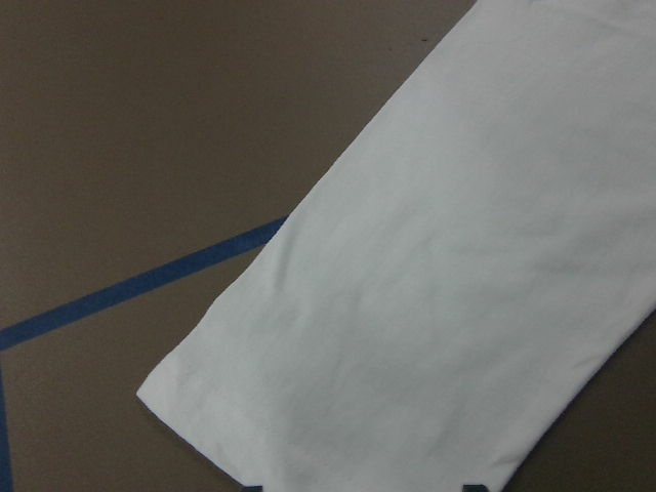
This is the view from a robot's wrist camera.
Operator: Need depth of pixel [379, 175] from the camera. Use cm.
Robot: 23.4 cm.
Operator: Pixel [157, 331] and pixel [614, 109]: distance in cm?
Robot: 24.7 cm.
Operator: Tell me if pixel [157, 331] is nearer to the camera than 10 cm. Answer yes or no.
Robot: No.
Operator: Judging from the image, how far is pixel [65, 439] from pixel [631, 178] in cm?
Robot: 27.2 cm.
Operator: Let me know whether pixel [332, 438] is farther from the camera than 10 cm. Answer yes or no.
Robot: Yes.
